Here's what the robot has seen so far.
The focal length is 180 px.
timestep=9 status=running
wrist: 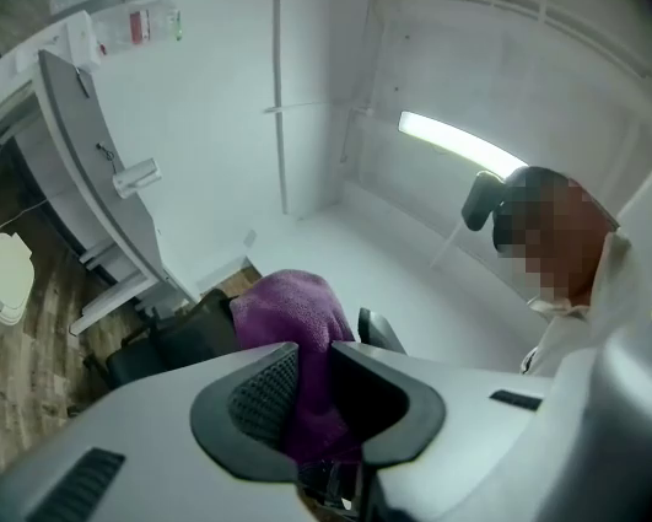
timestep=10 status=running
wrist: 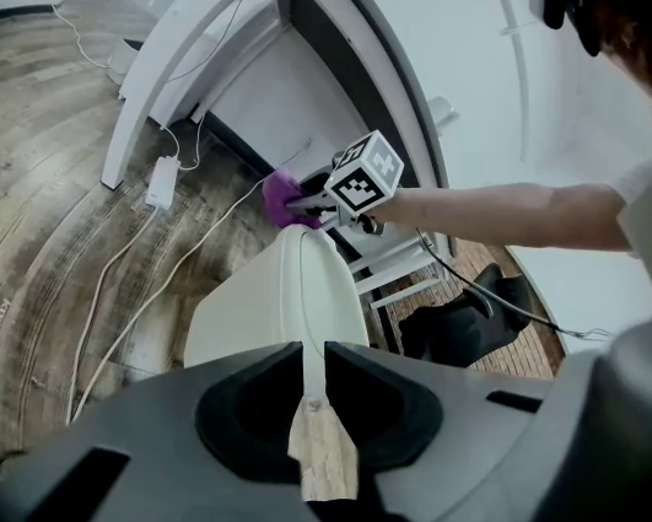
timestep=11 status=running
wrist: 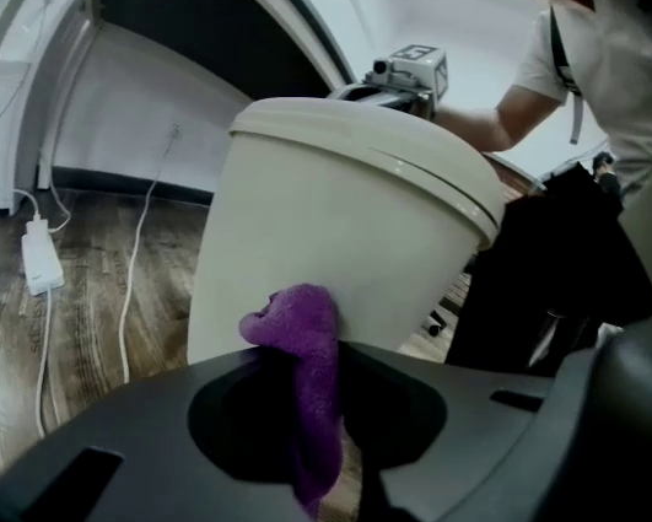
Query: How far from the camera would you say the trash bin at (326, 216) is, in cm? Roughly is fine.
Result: 11
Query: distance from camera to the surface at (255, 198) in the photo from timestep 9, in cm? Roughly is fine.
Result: 183
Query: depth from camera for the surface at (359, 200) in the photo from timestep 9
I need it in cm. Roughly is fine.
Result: 264
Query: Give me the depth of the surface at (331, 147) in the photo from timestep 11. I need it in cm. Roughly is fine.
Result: 10
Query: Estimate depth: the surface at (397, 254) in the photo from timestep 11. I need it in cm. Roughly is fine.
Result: 9
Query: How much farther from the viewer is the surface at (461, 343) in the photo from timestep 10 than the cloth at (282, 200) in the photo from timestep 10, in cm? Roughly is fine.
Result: 57
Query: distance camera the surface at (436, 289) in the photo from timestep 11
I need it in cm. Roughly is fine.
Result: 9
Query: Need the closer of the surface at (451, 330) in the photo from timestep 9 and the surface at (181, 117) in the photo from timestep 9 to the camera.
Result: surface at (181, 117) in the photo from timestep 9
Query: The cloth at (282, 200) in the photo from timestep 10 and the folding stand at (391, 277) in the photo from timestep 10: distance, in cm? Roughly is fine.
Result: 75
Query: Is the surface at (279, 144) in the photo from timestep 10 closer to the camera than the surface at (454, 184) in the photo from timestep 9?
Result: Yes.
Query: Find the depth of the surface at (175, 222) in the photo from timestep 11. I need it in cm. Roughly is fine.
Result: 65
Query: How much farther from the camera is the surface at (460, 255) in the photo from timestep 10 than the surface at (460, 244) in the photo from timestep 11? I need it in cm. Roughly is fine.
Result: 156
